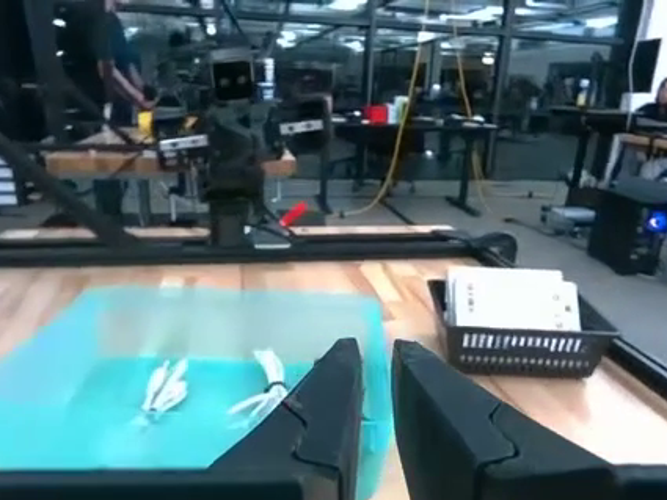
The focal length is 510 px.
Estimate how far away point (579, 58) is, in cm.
447.9
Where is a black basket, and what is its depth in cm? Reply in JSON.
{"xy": [487, 351], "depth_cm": 45.1}
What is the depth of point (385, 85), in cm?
439.8
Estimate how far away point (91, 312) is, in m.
0.434
